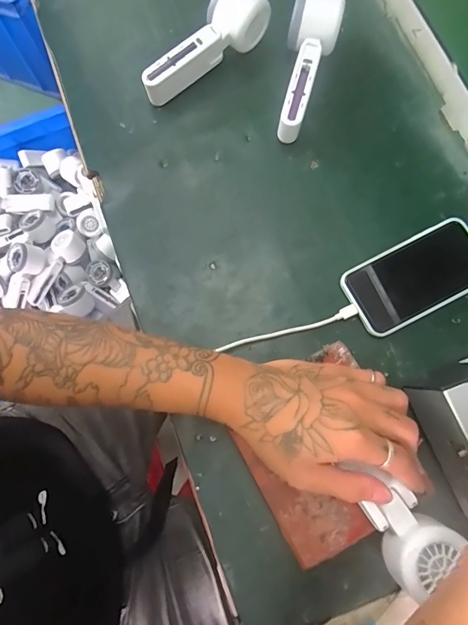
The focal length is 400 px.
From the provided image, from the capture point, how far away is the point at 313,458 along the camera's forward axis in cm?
30.4

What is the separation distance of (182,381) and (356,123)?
0.352 metres

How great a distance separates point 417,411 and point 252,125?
350 mm

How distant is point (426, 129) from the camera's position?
1.479 ft

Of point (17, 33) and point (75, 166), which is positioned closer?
point (75, 166)

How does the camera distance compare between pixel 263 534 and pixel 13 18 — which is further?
pixel 13 18

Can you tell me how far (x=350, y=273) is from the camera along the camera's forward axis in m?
0.421

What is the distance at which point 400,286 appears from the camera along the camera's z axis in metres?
0.421

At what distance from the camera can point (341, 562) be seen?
38.8cm

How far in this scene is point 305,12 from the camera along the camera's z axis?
1.380 feet

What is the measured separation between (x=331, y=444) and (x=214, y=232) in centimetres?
23.7

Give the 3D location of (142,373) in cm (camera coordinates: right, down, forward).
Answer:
(-7.4, 4.8, 32.0)

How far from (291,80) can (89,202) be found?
58.2 centimetres

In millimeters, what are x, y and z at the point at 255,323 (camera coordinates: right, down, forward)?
(22, 10, 415)

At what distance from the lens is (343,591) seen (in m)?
0.383

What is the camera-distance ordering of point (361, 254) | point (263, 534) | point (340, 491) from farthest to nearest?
point (361, 254) → point (263, 534) → point (340, 491)

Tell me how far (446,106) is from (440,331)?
0.850 ft

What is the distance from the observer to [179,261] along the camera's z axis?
41.5cm

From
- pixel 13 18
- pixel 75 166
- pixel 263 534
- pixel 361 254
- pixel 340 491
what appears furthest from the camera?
pixel 13 18

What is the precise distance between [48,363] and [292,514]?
238mm

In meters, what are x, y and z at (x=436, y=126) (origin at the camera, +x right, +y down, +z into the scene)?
(0.227, -0.211, 0.452)

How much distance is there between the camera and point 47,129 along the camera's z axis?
873mm
